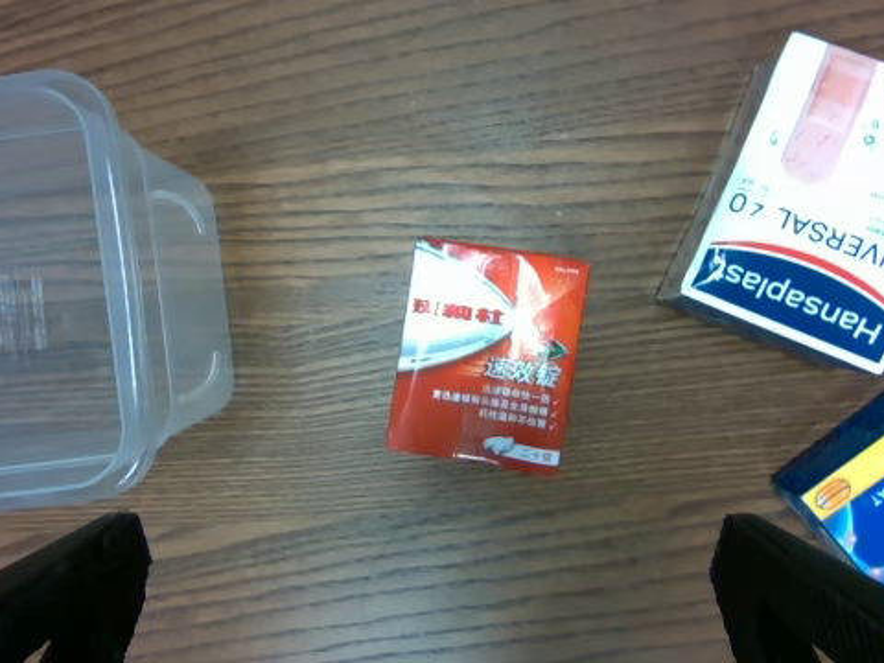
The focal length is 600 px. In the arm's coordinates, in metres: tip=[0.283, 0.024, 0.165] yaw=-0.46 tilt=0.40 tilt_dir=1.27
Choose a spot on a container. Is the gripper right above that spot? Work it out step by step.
Container: pixel (35, 339)
Spot straight below the gripper: (448, 403)
Gap right in the picture ≈ -0.202 m
Gap up in the picture ≈ 0.023 m
Picture right, in the arm's axes = (cos(yaw), sin(yaw)) = (cos(-0.46), sin(-0.46)) = (0.896, -0.444)
Picture up, in the arm's axes = (-sin(yaw), cos(yaw)) = (0.444, 0.896)
Move = gap right · picture right + gap up · picture up = -0.202 · (0.896, -0.444) + 0.023 · (0.444, 0.896) = (-0.171, 0.110) m
Target = tip + move = (0.283, 0.024) + (-0.171, 0.110) = (0.112, 0.134) m
Length of the move = √((-0.171)² + 0.110²) = 0.203 m
Lined up (within 0.02 m)? 0.203 ≥ 0.02, so no
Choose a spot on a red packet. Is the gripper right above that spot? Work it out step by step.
Red packet: pixel (494, 301)
Spot straight below the gripper: (448, 403)
Gap right in the picture ≈ 0.018 m
Gap up in the picture ≈ 0.040 m
Picture right, in the arm's axes = (cos(yaw), sin(yaw)) = (cos(-0.46), sin(-0.46)) = (0.896, -0.444)
Picture up, in the arm's axes = (-sin(yaw), cos(yaw)) = (0.444, 0.896)
Move = gap right · picture right + gap up · picture up = 0.018 · (0.896, -0.444) + 0.040 · (0.444, 0.896) = (0.034, 0.028) m
Target = tip + move = (0.283, 0.024) + (0.034, 0.028) = (0.317, 0.052) m
Length of the move = √(0.034² + 0.028²) = 0.044 m
Lined up (within 0.02 m)? 0.044 ≥ 0.02, so no
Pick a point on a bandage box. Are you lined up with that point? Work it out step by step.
Bandage box: pixel (859, 140)
Spot straight below the gripper: (448, 403)
Gap right in the picture ≈ 0.152 m
Gap up in the picture ≈ 0.100 m
Picture right, in the arm's axes = (cos(yaw), sin(yaw)) = (cos(-0.46), sin(-0.46)) = (0.896, -0.444)
Picture up, in the arm's axes = (-sin(yaw), cos(yaw)) = (0.444, 0.896)
Move = gap right · picture right + gap up · picture up = 0.152 · (0.896, -0.444) + 0.100 · (0.444, 0.896) = (0.181, 0.022) m
Target = tip + move = (0.283, 0.024) + (0.181, 0.022) = (0.464, 0.046) m
Length of the move = √(0.181² + 0.022²) = 0.182 m
Lined up (within 0.02 m)? 0.182 ≥ 0.02, so no
